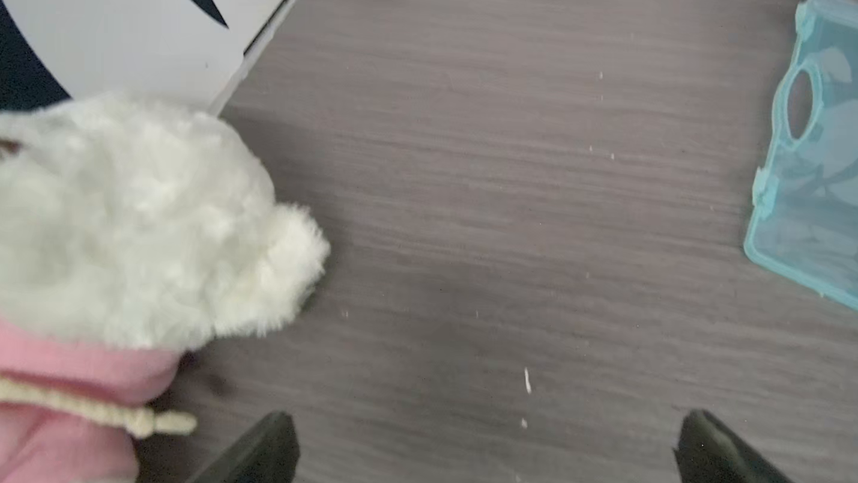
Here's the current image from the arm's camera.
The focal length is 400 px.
Pointing the fingers straight at the teddy bear near [80, 235] calls for a shift of 14.4 centimetres to the left and 1.4 centimetres up.
The approach depth from the fingertips to the teddy bear near [80, 235] is about 6.5 centimetres.
